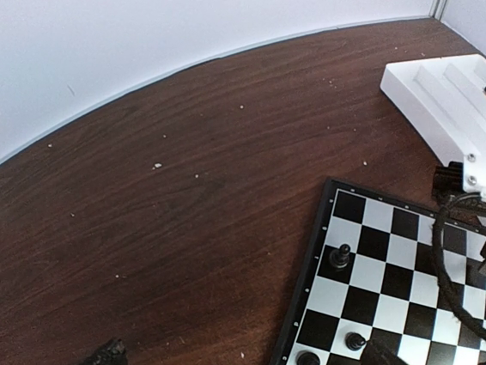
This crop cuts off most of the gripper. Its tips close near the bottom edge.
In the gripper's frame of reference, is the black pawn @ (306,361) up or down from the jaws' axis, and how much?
11.8 cm down.
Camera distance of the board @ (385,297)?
23.5 cm.
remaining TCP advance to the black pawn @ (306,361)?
8.1 cm.
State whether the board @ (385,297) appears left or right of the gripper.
Right.
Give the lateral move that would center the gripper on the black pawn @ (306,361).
5.3 cm to the right.
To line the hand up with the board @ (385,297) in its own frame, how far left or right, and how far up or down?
13.0 cm to the right, 8.4 cm down.
